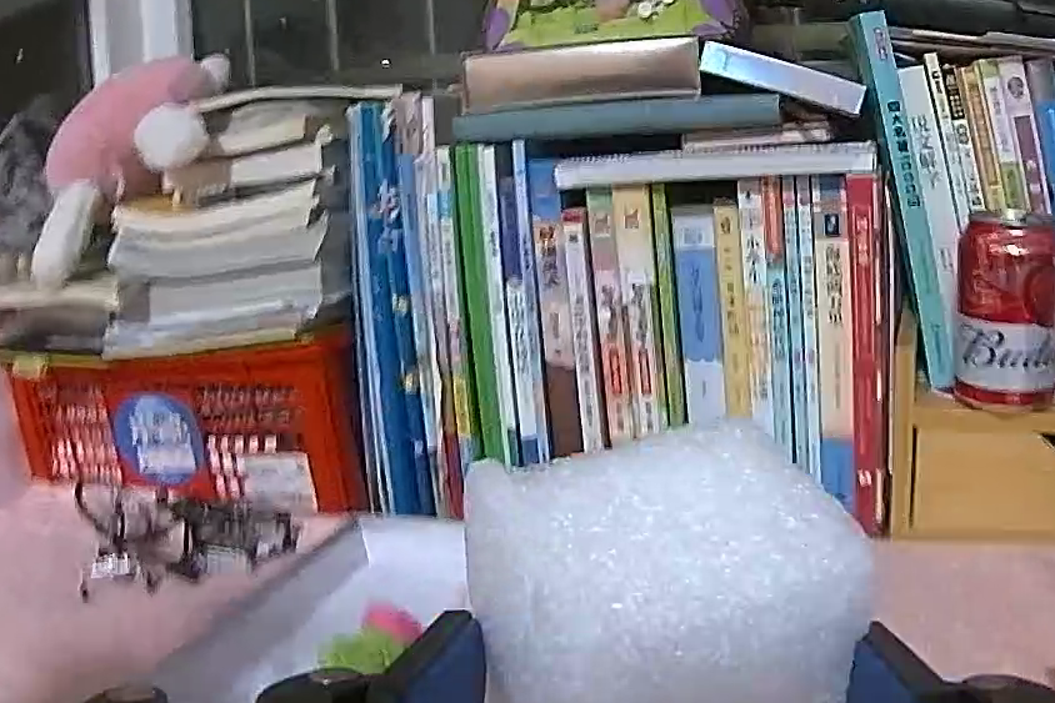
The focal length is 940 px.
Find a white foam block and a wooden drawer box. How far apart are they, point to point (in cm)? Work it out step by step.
White foam block: at (660, 627), depth ≈ 12.0 cm
Wooden drawer box: at (1011, 463), depth ≈ 54.3 cm
Difference in the image plane ≈ 21.5 cm
Depth difference = 54.3 - 12.0 = 42.3 cm
Distance = √(difference in the image plane² + depth difference²) = √(21.5² + 42.3²) = 47.5 cm
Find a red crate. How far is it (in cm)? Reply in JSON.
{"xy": [196, 413], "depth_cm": 65.0}
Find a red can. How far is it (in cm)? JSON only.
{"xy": [1011, 327], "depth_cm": 50.8}
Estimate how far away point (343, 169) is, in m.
0.599
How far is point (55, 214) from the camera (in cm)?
59.2
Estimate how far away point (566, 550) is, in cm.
12.7
